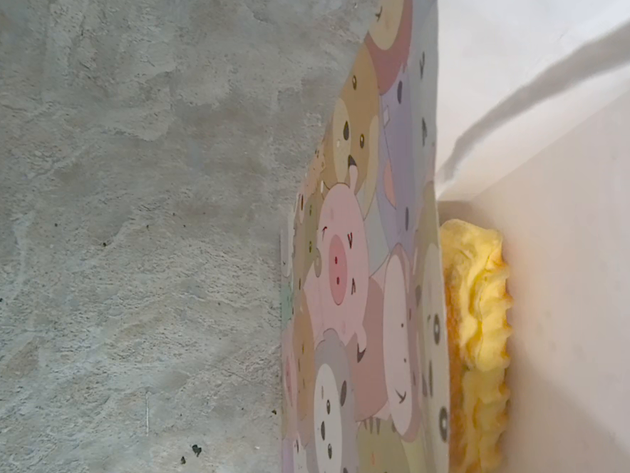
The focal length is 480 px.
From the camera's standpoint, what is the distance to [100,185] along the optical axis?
0.34 m

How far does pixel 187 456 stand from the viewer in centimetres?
31.3

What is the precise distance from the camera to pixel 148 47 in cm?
37.5

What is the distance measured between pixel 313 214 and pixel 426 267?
106 millimetres

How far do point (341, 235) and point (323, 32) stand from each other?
294 mm

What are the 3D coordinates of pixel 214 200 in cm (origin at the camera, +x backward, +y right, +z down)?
(-35.6, -6.2, -2.1)

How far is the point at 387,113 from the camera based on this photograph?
118 mm

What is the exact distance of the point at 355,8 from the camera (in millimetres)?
422

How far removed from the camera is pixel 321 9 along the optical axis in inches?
16.32

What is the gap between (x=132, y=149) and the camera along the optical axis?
35.5 centimetres

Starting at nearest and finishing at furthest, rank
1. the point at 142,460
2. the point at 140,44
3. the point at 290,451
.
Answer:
1. the point at 290,451
2. the point at 142,460
3. the point at 140,44

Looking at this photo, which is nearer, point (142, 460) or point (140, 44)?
point (142, 460)

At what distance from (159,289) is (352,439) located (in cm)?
21.6

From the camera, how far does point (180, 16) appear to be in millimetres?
386

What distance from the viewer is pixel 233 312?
1.115 ft

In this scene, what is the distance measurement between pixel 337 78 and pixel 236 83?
76 millimetres

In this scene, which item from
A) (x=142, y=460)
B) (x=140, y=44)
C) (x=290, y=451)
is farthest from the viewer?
(x=140, y=44)

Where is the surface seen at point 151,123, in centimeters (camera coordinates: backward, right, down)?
(-36.2, -10.0, -6.8)

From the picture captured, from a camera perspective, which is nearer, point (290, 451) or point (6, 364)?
point (290, 451)

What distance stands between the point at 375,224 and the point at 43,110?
288 millimetres

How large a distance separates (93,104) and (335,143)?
24.5 centimetres

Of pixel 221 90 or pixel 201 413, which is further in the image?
pixel 221 90

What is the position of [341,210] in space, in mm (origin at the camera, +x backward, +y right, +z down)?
(-158, 10, -8)
